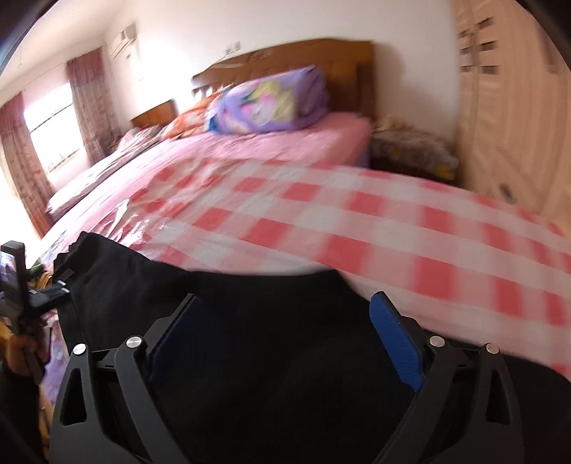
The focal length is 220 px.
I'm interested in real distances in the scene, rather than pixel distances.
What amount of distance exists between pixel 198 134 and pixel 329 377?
1.654m

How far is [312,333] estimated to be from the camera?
180mm

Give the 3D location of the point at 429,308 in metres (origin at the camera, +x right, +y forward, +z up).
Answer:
(0.145, 0.183, -0.072)

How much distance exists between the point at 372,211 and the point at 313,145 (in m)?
0.647

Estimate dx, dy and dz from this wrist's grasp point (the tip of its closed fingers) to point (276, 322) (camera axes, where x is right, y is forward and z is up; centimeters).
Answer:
(-1.1, 6.6, -4.2)

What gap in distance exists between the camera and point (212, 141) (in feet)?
3.763

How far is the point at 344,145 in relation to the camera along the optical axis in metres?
0.891

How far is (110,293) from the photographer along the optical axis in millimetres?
259

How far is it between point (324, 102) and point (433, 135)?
30.76 inches

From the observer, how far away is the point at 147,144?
2.035 m

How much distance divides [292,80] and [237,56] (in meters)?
0.953

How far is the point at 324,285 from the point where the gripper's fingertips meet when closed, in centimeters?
7.2

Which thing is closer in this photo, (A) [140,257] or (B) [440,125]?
(A) [140,257]

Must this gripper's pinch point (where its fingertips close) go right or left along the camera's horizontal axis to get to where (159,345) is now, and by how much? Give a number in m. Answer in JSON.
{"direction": "left", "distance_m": 0.051}

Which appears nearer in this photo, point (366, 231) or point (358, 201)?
point (366, 231)

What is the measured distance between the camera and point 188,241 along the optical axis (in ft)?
1.063

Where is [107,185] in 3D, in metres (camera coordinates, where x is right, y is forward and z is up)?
(-1.170, 1.060, 0.344)

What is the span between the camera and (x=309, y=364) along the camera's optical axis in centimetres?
15.8

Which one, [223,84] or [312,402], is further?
[223,84]

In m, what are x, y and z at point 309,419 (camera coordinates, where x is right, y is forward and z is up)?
(0.017, 0.125, -0.138)

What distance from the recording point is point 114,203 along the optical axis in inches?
29.89

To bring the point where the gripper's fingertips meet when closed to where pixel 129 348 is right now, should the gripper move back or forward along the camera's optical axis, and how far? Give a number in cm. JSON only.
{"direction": "back", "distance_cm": 6.9}

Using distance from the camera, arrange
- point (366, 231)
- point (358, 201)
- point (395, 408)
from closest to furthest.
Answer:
1. point (395, 408)
2. point (366, 231)
3. point (358, 201)

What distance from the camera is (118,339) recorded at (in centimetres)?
19.9

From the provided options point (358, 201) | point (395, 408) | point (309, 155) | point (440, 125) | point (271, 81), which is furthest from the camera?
point (440, 125)

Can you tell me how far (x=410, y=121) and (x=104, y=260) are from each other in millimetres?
1774

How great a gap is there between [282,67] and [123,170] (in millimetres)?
1384
